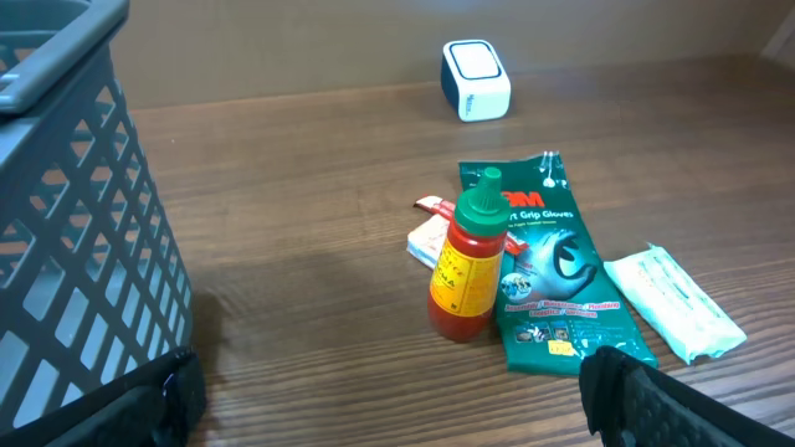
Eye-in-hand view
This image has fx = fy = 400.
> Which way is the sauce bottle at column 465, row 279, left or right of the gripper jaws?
right
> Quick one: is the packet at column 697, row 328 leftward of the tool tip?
no
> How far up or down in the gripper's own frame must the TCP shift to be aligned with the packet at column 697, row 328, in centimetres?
down 17.5 centimetres
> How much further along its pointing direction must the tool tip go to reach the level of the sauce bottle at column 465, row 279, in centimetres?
roughly 20.0 centimetres
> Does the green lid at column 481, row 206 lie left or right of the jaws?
right
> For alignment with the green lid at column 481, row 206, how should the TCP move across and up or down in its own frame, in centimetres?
right 5.8 centimetres and down 4.2 centimetres
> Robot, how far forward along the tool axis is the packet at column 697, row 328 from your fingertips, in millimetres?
roughly 218 millimetres
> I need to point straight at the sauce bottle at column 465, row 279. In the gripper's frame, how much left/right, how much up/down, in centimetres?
right 5.3 centimetres and down 10.9 centimetres
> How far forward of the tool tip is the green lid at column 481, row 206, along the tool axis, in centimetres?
roughly 19.3 centimetres
